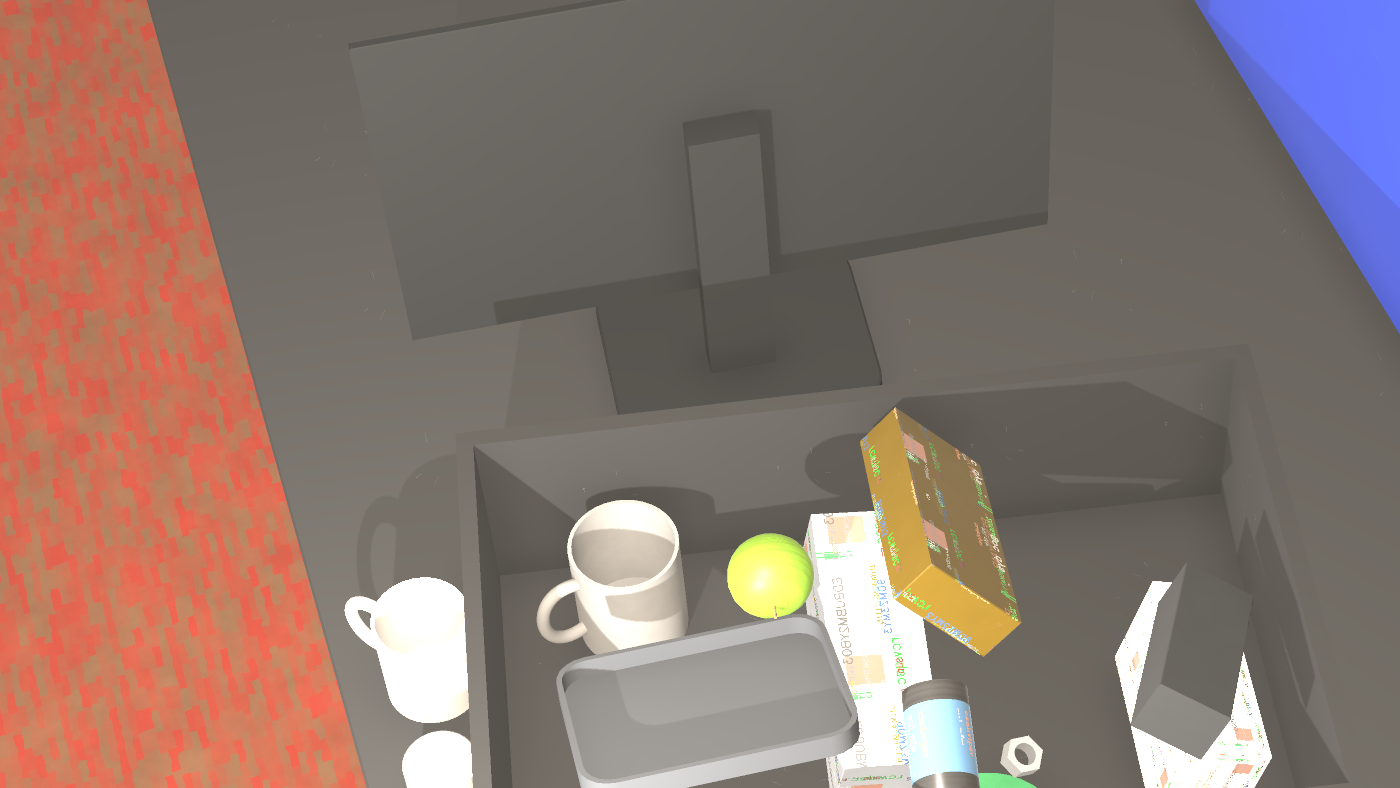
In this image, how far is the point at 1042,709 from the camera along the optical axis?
2257mm

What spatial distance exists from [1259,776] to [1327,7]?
2.202ft

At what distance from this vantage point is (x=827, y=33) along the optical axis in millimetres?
2243

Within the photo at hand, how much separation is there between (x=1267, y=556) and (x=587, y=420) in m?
0.514

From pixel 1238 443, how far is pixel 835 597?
0.341 metres

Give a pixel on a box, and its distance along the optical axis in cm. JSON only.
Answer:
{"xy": [866, 645], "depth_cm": 216.3}

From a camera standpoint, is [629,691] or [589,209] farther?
[589,209]

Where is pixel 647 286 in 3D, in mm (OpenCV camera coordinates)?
(-42, -87, 2422)

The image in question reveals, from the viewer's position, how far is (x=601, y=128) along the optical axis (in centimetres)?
227.6

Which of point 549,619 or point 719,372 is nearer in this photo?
point 549,619

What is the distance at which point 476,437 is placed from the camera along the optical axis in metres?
2.246

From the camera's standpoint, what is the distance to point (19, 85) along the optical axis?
3873 millimetres

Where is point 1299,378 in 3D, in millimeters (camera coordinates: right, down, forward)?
(489, -13, 2446)

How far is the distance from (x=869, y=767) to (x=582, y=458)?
0.334 m

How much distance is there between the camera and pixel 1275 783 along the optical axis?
2.203 meters

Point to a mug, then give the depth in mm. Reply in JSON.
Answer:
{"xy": [418, 646], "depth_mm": 2330}

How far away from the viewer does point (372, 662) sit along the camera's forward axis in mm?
2329

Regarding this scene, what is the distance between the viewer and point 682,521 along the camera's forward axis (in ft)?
7.669

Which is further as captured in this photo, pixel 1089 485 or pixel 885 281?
pixel 885 281
